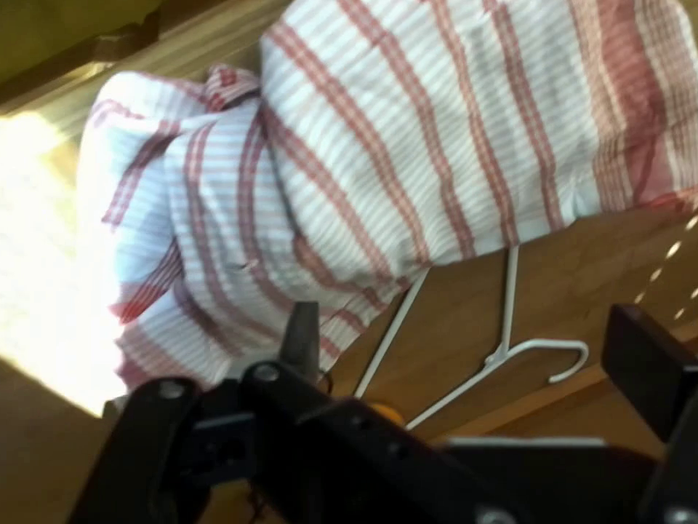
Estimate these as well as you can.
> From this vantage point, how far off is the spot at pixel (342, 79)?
It's roughly 21.8cm from the lens.
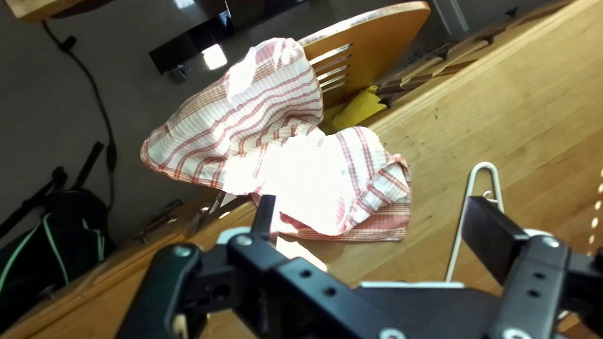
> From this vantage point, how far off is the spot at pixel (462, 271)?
It's roughly 54.6cm from the lens.
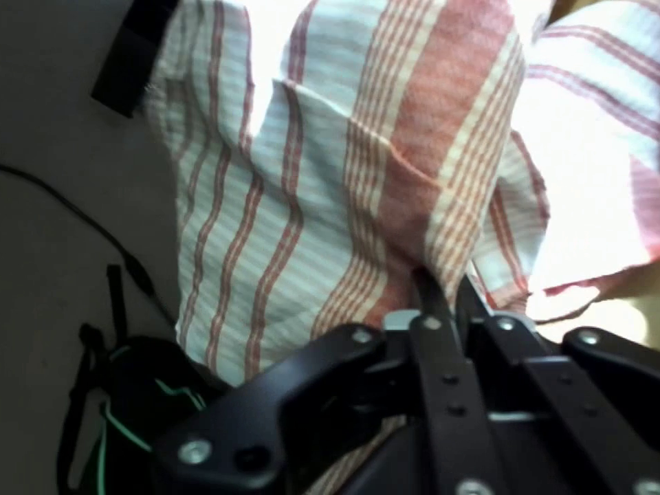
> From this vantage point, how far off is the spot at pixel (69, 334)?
It's roughly 113.5cm from the lens.
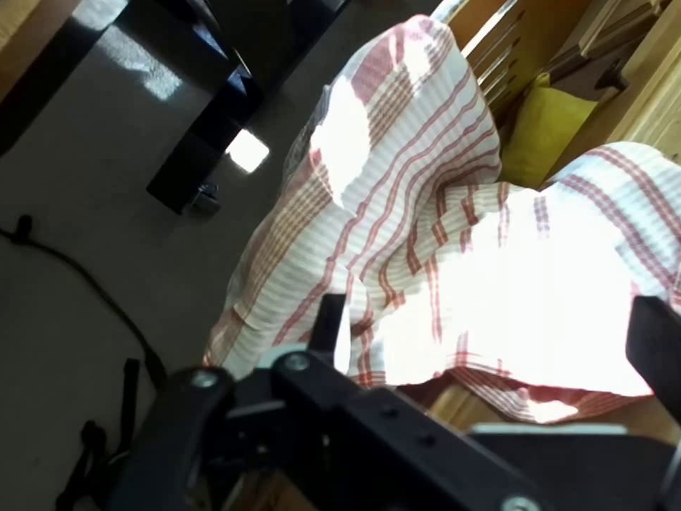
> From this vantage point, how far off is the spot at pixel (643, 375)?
It's roughly 14.3cm from the lens.
